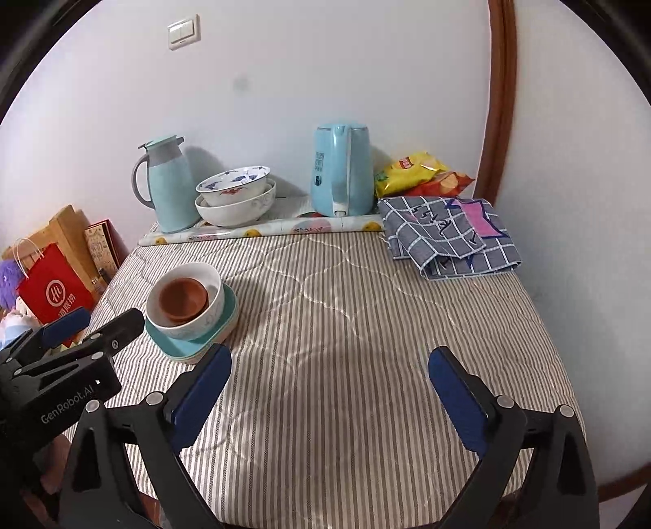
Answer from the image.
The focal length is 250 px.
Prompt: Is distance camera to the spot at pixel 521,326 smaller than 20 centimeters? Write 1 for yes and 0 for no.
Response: 0

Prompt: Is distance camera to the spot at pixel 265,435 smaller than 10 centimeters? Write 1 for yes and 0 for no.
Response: 0

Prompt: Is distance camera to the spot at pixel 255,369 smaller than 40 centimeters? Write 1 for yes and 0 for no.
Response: 1

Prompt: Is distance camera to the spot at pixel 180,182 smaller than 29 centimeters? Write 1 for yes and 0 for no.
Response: 0

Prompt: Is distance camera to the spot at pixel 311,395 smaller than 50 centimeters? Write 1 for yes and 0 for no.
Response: 1

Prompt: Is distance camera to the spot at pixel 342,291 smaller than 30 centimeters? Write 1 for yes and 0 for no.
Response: 0

